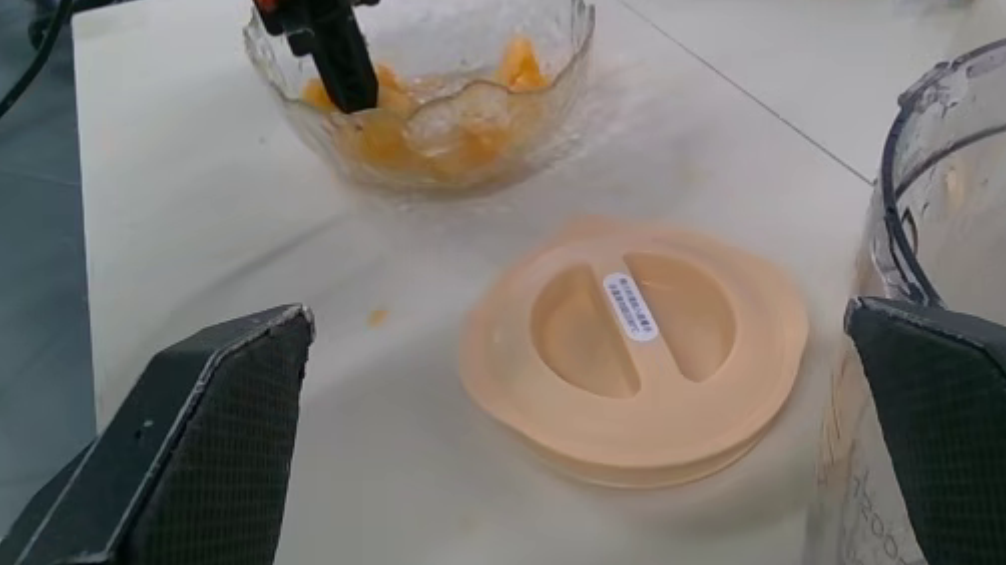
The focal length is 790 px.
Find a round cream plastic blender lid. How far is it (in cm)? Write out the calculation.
Position in the image: (636, 347)
Opposite edges: (488, 295), (776, 410)
Apparent size = √((776 - 488)² + (410 - 295)²) = 310 px
True size ≈ 12.4 cm
Distance from the camera = focal length × true size / apparent size = 790 × 12.4 / 310 = 31.6 cm
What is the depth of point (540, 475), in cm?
29.7
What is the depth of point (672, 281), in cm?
33.3
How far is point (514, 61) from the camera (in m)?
0.479
